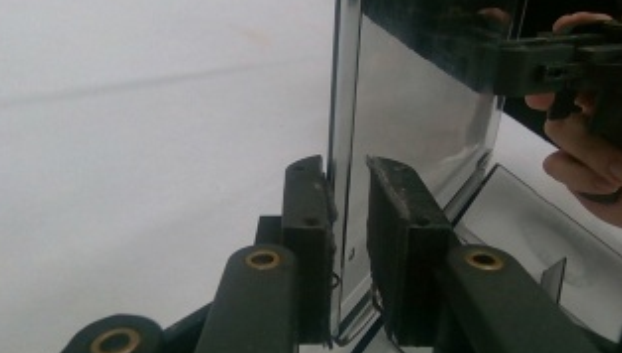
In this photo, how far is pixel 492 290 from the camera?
0.213 ft

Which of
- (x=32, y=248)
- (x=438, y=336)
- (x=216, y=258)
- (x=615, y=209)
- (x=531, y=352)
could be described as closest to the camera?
(x=531, y=352)

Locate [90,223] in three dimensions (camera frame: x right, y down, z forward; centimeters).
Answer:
(-8.1, 1.7, 15.5)

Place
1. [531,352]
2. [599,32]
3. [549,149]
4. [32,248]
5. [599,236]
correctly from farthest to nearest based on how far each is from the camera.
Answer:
[549,149] → [599,236] → [599,32] → [32,248] → [531,352]

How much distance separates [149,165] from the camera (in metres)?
0.190

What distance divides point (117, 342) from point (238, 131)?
19.0cm

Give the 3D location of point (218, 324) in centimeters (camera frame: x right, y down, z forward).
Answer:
(-1.2, 2.0, 5.7)

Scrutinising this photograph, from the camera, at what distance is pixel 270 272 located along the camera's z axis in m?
0.068

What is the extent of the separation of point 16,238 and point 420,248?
0.132m

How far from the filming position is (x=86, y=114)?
19.8 centimetres

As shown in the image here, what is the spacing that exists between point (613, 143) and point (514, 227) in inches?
3.01

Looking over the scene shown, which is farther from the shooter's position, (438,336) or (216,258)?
(216,258)

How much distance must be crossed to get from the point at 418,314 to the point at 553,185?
1.228 feet

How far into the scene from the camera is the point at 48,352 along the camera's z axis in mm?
117

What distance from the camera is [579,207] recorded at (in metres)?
0.378

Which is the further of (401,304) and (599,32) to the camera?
(599,32)

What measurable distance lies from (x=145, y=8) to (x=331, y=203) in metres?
0.273

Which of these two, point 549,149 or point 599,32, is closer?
point 599,32

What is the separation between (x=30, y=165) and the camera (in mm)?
162

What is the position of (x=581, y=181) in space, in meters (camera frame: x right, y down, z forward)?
(0.172, 0.003, 0.276)

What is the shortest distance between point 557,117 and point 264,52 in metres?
0.211

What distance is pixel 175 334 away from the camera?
0.064m

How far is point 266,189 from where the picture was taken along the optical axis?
213 millimetres
